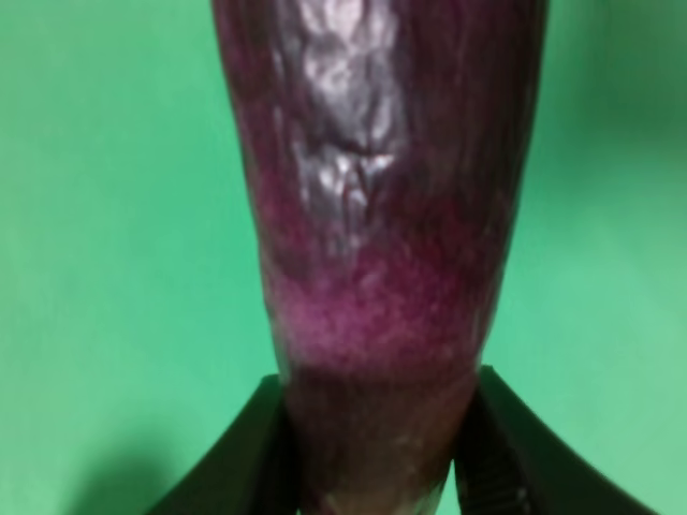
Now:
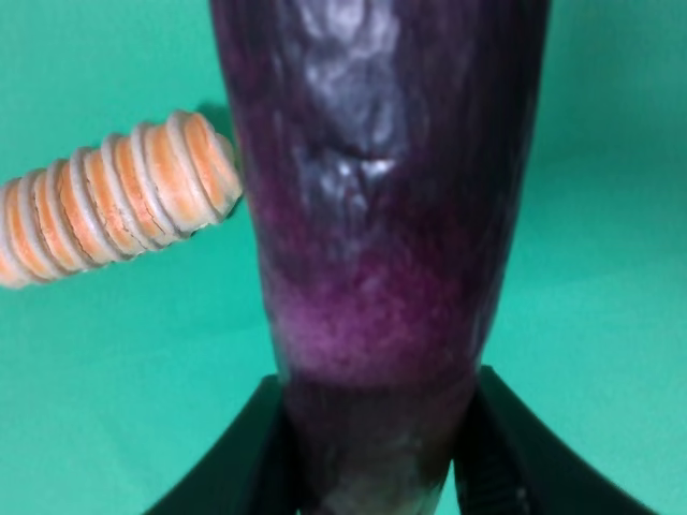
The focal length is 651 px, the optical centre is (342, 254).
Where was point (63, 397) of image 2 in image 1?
[157, 19]
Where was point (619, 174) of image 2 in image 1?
out of view
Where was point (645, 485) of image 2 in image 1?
out of view
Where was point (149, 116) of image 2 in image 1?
out of view
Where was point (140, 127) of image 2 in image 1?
out of view
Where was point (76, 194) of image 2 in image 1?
out of view
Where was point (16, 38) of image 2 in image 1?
out of view
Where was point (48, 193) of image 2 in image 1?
out of view
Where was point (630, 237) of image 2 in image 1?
out of view
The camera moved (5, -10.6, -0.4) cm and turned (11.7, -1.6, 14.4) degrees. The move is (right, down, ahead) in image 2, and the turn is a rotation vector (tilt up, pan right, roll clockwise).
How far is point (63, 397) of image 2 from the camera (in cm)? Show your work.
Match in image 1: (157, 19)
Lens distortion: small
Without the rotation = (157, 19) rotated by (-11.7, 1.6, -14.4) degrees = (150, 208)
Shift in y = 208 - 397 = -189 px
Pixels from centre = 208 - 254 = -46 px
Depth = (focal length * move down - pixels from centre * move ahead) / shift = (651 * (-10.6) - (-46) * (-0.4)) / (-189) = (-6900.6 - 18.4) / (-189) = -6919 / (-189) = 36.6 cm
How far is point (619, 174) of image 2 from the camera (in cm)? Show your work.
Match in image 1: out of view, so can't triangulate
Depth ~ 32.1 cm
